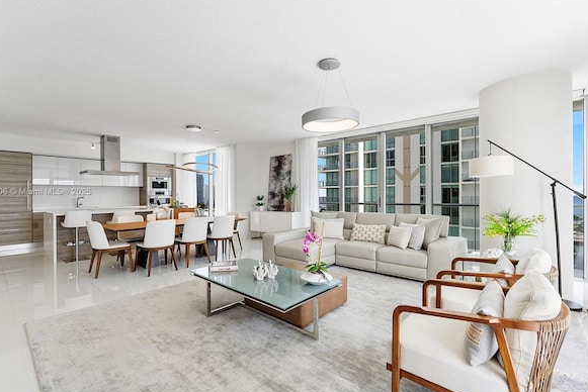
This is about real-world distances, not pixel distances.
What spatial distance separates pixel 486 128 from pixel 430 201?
6.75 ft

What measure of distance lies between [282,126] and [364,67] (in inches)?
113

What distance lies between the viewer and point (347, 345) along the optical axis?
2.35 m

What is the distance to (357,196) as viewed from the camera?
264 inches

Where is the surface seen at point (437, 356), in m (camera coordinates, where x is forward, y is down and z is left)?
(1.55, 0.83, -0.75)

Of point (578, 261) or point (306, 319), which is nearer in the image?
point (306, 319)

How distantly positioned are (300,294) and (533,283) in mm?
1516

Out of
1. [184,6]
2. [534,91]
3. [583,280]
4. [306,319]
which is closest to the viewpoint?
[184,6]

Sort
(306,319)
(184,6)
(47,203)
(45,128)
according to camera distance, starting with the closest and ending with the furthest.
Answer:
(184,6), (306,319), (45,128), (47,203)

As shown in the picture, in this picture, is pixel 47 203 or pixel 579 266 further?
pixel 47 203

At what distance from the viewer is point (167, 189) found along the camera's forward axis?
28.5ft

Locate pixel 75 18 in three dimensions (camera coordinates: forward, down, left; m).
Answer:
(2.10, -1.32, 1.63)

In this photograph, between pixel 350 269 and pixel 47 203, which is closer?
pixel 350 269

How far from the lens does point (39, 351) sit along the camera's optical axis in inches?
87.8

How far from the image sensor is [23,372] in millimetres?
1997

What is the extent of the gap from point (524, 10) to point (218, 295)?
383 centimetres

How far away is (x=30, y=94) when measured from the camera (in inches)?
144

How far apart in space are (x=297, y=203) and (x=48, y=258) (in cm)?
521

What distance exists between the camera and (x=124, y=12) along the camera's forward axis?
80.3 inches

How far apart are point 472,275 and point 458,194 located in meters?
3.46

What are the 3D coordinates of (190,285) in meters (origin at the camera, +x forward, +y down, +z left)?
(3.81, 1.18, 1.36)

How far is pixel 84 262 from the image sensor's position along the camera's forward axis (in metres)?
5.20

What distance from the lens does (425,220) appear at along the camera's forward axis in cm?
445
